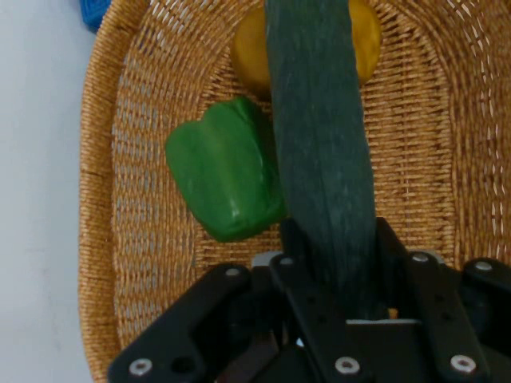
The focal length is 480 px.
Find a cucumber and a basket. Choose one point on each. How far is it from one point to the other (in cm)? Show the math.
Cucumber: pixel (318, 144), depth ≈ 17.5 cm
Basket: pixel (96, 200), depth ≈ 31.4 cm
Offset across the image ≈ 12.8 cm
Depth offset = 31.4 − 17.5 = 13.9 cm
Straight-line distance = √(offset across the image² + depth offset²) = √(12.8² + 13.9²) = 18.9 cm
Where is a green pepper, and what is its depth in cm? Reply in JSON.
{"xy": [224, 169], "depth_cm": 27.5}
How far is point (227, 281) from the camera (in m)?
0.140
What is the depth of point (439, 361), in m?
0.096
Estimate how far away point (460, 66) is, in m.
0.280
